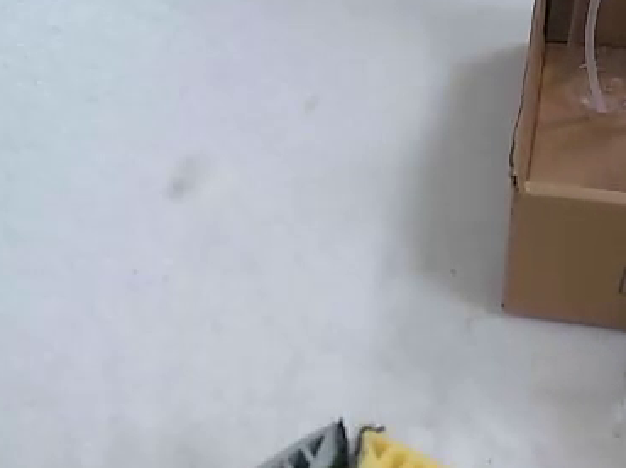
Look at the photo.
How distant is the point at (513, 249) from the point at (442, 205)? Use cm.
7 centimetres
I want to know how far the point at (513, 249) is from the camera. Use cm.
23 centimetres
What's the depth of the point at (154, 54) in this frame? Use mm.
392 millimetres
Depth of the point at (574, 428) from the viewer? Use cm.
22 centimetres
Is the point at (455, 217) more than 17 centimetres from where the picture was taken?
yes
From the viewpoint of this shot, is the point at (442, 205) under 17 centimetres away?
no
